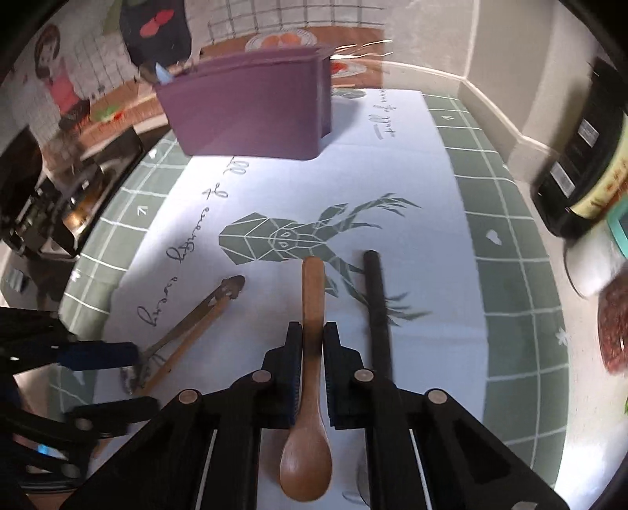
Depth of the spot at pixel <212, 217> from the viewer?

200 millimetres.

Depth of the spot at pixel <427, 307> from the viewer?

146 millimetres.

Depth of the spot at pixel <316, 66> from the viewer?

143 millimetres.

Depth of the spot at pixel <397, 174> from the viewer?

207 millimetres.

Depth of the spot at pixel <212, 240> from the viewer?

186 millimetres.

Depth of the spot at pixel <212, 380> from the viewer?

132 millimetres.

